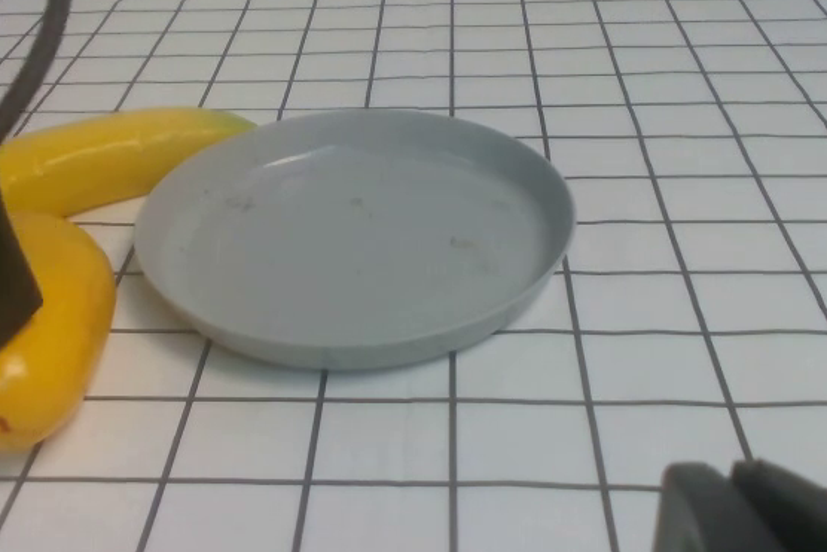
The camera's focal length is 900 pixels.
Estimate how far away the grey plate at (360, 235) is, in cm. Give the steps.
Real span ≈ 18.9 cm
Edges: (136, 248), (571, 232)
Span in pixels = √((571 − 136)² + (248 − 232)²) = 435 px
Depth = focal length × real span / span in pixels = 900 × 18.9 / 435 = 39.1 cm
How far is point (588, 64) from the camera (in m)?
0.560
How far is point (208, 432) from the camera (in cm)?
32.7
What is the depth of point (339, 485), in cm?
30.4
